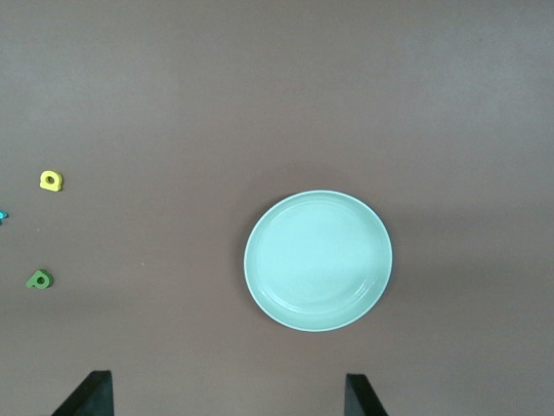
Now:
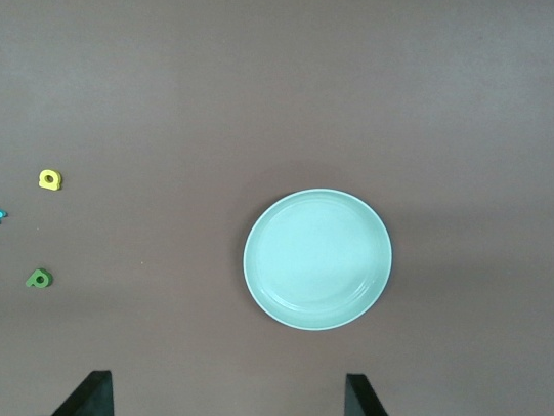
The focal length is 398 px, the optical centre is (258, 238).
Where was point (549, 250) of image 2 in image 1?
[549, 252]
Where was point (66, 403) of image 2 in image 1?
on the gripper
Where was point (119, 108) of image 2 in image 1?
[120, 109]
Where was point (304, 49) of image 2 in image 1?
[305, 51]
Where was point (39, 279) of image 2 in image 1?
[40, 280]
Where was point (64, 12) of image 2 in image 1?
[65, 14]
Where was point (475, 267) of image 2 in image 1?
[476, 269]
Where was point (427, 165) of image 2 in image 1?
[428, 167]
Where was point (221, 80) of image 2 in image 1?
[222, 81]
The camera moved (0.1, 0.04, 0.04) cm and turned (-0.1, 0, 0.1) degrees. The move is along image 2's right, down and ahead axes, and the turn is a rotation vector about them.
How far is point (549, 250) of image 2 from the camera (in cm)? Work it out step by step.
Match in image 1: (549, 252)
Lens distortion: small
Without the rotation = (549, 252) rotated by (0.1, 0, -0.1) degrees = (549, 251)
Shift in y = 251 - 250 = 1 px, too small to triangulate
Estimated depth ~ 54.7 cm
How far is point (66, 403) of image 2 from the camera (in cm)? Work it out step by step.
Match in image 1: it moves with the camera, so can't triangulate
Estimated depth ~ 12.3 cm
